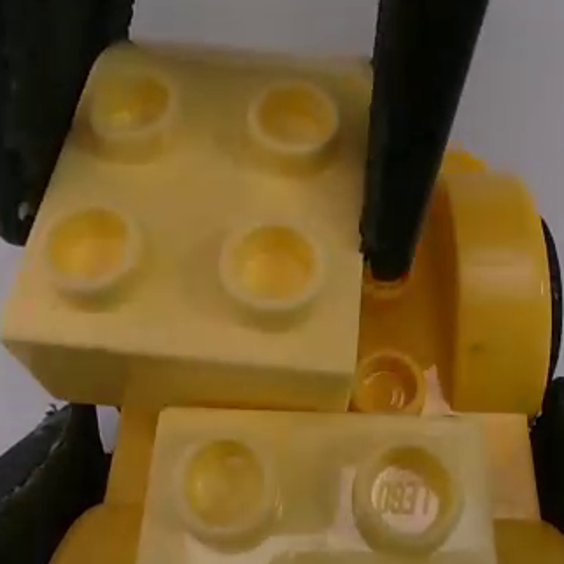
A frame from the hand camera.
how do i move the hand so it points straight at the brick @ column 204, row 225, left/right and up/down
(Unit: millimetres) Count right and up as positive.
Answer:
(-10, 40)
